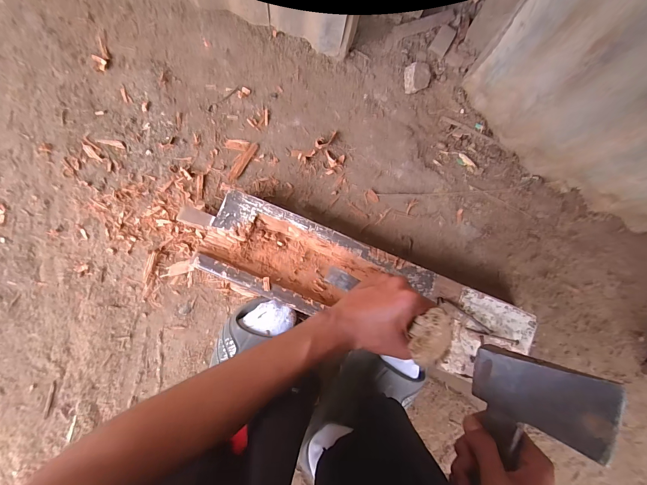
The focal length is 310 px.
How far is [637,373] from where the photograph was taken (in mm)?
541

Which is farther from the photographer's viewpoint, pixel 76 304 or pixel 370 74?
pixel 370 74

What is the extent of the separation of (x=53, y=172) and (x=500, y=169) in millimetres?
791

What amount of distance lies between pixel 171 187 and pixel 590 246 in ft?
2.501

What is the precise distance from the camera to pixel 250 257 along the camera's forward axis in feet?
1.595

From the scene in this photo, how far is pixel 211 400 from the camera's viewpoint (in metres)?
0.272

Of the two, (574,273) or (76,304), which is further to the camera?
(574,273)

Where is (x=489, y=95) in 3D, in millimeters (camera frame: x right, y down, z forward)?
(290, -258, 540)

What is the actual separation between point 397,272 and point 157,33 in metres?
0.578

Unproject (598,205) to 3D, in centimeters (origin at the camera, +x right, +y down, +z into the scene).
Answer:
(51.0, -6.9, 57.1)

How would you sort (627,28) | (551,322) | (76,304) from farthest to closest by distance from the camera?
(551,322) > (76,304) > (627,28)

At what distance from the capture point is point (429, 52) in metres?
0.577

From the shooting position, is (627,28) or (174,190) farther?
(174,190)

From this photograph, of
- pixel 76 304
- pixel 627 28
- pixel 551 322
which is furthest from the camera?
pixel 551 322

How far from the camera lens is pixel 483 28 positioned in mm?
554

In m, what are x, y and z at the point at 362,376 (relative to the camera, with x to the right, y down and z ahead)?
(0.057, 0.196, 0.450)

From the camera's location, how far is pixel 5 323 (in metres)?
0.487

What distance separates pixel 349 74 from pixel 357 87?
0.028 m

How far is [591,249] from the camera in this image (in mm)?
568

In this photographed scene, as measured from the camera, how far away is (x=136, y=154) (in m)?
0.526

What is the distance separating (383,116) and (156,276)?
48.5 cm

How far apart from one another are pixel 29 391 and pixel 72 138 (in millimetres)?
411

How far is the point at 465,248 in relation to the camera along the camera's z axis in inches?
21.84
